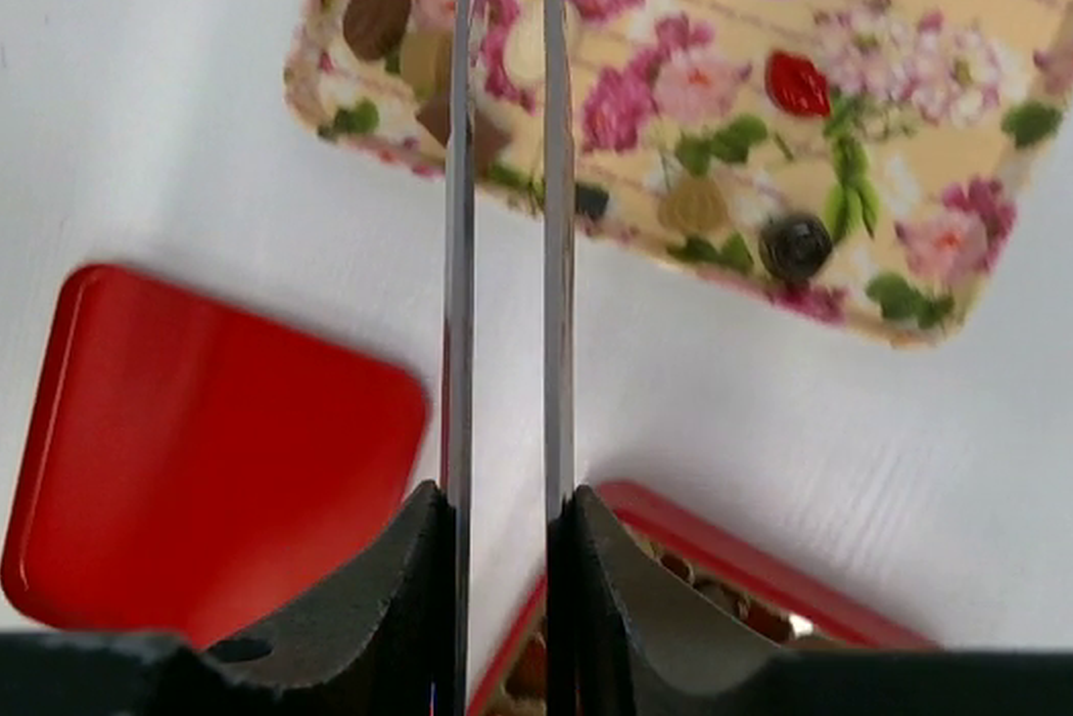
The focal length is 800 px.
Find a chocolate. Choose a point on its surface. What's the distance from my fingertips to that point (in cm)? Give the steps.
Where the fingertips would meet: pixel (507, 507), depth ≈ 14.9 cm
Chocolate: pixel (377, 21), depth ≈ 33.0 cm
Ahead = object depth − fingertip depth = 33.0 − 14.9 = 18.1 cm
Right of the fingertips ≈ -5.7 cm
Down from the fingertips ≈ -17.9 cm
Total distance = √(ahead² + right² + down²) = √(18.1² + (-5.7)² + (-17.9)²) = 26.1 cm
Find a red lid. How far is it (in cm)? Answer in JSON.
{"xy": [217, 453], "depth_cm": 37.8}
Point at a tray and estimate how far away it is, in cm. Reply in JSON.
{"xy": [953, 31], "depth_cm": 30.5}
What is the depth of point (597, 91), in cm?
32.8
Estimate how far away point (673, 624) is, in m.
0.084
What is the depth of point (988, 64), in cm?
30.5
